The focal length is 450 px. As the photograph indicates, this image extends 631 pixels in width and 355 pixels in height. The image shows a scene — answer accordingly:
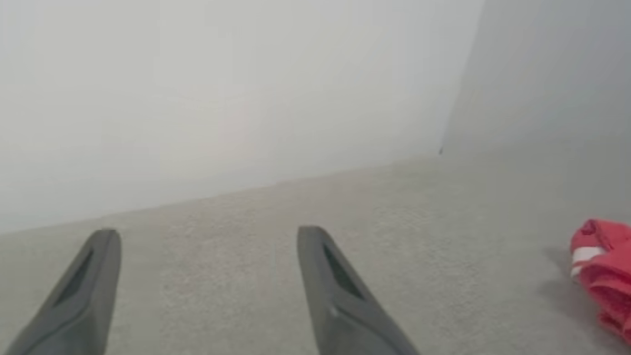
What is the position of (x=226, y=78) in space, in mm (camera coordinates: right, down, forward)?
(-95, -108, 465)

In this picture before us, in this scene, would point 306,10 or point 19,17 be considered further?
point 306,10

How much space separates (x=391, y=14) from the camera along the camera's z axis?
58.1cm

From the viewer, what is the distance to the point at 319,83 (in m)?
0.553

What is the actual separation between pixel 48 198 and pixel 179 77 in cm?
17.8

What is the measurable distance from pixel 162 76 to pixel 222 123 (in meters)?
0.093

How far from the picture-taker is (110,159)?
41.7 cm

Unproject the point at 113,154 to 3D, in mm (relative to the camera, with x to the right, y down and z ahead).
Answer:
(-203, -24, 417)

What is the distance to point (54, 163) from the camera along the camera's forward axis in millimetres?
382

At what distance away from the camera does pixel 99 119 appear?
0.393m

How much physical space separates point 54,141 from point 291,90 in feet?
0.900

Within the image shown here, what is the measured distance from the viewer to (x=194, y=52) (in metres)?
0.428

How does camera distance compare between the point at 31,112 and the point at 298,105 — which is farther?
the point at 298,105

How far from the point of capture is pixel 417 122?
0.709 m

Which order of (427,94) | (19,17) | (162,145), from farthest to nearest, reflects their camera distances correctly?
(427,94)
(162,145)
(19,17)

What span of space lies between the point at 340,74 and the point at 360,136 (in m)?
0.106

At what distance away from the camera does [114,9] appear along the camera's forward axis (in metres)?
0.360

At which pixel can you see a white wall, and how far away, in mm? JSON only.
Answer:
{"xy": [45, 34], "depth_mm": 332}
